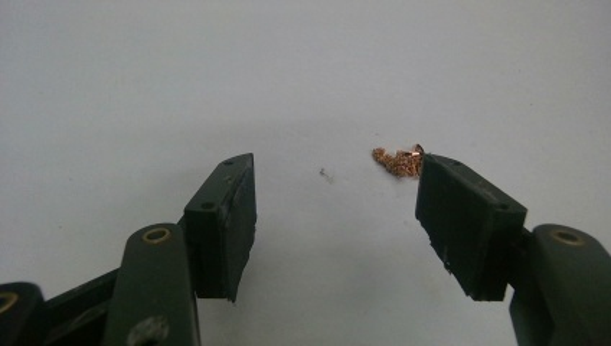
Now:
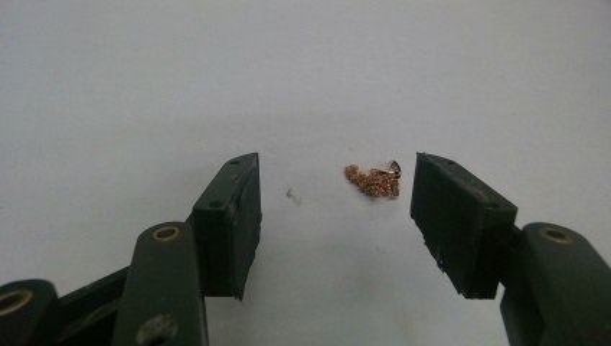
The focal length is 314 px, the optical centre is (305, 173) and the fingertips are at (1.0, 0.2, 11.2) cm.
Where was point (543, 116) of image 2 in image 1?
[560, 107]
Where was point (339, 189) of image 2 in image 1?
[367, 169]
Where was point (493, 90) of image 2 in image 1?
[509, 83]
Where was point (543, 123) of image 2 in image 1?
[560, 113]
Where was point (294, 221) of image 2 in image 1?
[327, 196]
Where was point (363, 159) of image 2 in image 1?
[389, 142]
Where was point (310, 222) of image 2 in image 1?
[342, 198]
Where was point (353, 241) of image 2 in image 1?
[382, 215]
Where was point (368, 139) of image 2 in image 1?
[393, 125]
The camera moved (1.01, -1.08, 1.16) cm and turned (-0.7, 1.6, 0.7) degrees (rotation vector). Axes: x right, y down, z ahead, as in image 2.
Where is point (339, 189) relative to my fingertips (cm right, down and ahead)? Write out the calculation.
In image 1: (367, 169)
Lens distortion: small
Without the rotation = (367, 169) rotated by (0.7, -1.6, -0.7) degrees = (358, 164)
Parallax in y = 164 - 189 = -25 px
Pixels from centre = 164 - 173 = -9 px
Depth = (focal length · move down - pixels from centre · move ahead) / parallax = (314 · (-1.08) - (-9) · 1.16) / (-25) = (-339.12 - (-10.44)) / (-25) = -328.68 / (-25) = 13.1 cm
Right of the camera = (x - centre x) · depth / focal length = (339 - 305) · 13.1 / 314 = 1.4 cm
Down from the camera = (y - centre y) · depth / focal length = (189 - 173) · 13.1 / 314 = 0.7 cm
Offset = (right, down, depth) - fingertips = (1.4, 0.7, 13.1) - (1.0, 0.2, 11.2) = (0.4, 0.5, 1.9) cm
Would closing now pinch that exact spot? no
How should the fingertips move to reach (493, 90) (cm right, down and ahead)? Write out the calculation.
In image 1: (509, 83)
Lens distortion: small
Without the rotation = (509, 83) rotated by (0.7, -1.6, -0.7) degrees = (496, 78)
Parallax in y = 78 - 90 = -12 px
Pixels from centre = 78 - 173 = -95 px
Depth = (focal length · move down - pixels from centre · move ahead) / parallax = (314 · (-1.08) - (-95) · 1.16) / (-12) = (-339.12 - (-110.2)) / (-12) = -228.92 / (-12) = 19.1 cm
Right of the camera = (x - centre x) · depth / focal length = (493 - 305) · 19.1 / 314 = 11.4 cm
Down from the camera = (y - centre y) · depth / focal length = (90 - 173) · 19.1 / 314 = -5.0 cm
Offset = (right, down, depth) - fingertips = (11.4, -5.0, 19.1) - (1.0, 0.2, 11.2) = (10.4, -5.2, 7.9) cm
Would closing now pinch that exact spot? no
